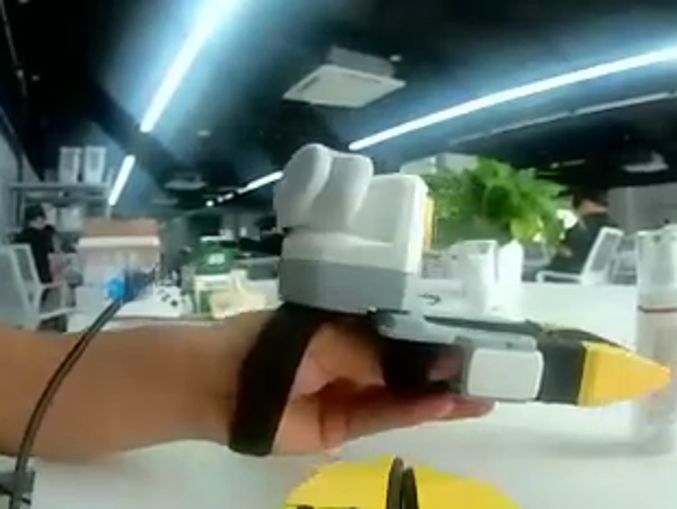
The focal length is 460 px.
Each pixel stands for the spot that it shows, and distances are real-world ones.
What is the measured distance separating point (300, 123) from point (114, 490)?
4.977 meters

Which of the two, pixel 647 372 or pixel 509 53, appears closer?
pixel 647 372

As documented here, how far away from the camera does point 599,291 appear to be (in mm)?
908

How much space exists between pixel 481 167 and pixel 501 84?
342.2 centimetres

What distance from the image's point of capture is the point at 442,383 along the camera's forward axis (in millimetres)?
193

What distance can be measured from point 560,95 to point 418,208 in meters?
4.619

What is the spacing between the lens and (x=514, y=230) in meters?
0.912

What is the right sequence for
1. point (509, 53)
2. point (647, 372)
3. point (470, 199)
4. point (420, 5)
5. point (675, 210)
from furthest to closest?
point (675, 210) > point (509, 53) > point (420, 5) > point (470, 199) > point (647, 372)

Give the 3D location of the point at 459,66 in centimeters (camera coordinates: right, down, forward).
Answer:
(100.1, -162.0, 365.4)

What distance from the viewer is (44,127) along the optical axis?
14.693 ft

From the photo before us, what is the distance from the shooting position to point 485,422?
27.8 centimetres

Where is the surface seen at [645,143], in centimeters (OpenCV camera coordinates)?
(348.5, -129.4, 437.8)

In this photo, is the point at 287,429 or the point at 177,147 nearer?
the point at 287,429

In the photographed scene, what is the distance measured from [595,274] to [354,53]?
256.5 cm

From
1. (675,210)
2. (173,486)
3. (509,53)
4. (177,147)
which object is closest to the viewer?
(173,486)

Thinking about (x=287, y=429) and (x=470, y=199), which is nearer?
(x=287, y=429)

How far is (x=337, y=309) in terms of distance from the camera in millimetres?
202

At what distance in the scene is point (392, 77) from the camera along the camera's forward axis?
3.894m

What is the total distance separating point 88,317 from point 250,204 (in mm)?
5030

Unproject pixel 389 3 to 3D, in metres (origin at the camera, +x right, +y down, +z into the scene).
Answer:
(0.307, -1.773, 2.927)

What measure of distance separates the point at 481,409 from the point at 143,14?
150.82 inches

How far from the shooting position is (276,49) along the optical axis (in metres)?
3.604

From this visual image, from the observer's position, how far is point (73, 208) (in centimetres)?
466.8
